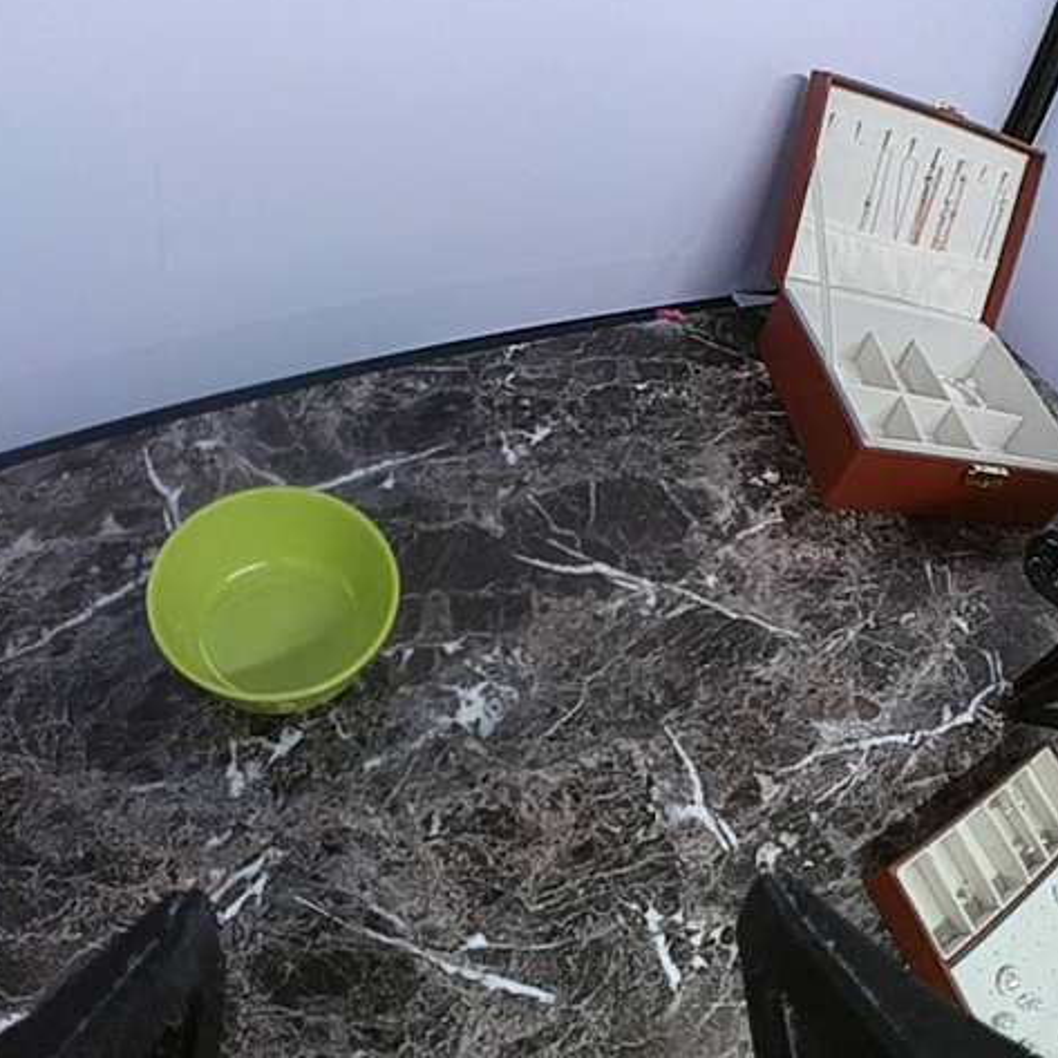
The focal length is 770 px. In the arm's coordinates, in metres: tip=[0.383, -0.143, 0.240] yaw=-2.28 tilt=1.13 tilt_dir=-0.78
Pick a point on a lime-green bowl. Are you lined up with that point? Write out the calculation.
Lime-green bowl: at (274, 593)
Where the gripper would land if it went straight down: (410, 1024)
Gap right in the image ≈ -0.073 m
Gap up in the image ≈ 0.197 m
Image right, in the arm's axes = (cos(yaw), sin(yaw)) = (cos(-2.28), sin(-2.28)) = (-0.651, -0.759)
Image up, in the arm's axes = (-sin(yaw), cos(yaw)) = (0.759, -0.651)
Move = gap right × image right + gap up × image up = -0.073 × (-0.651, -0.759) + 0.197 × (0.759, -0.651) = (0.197, -0.073) m
New position = tip + move = (0.383, -0.143) + (0.197, -0.073) = (0.580, -0.216) m
Length of the move = √(0.197² + (-0.073)²) = 0.210 m
Lined up (within 0.02 m)? 0.210 ≥ 0.02, so no
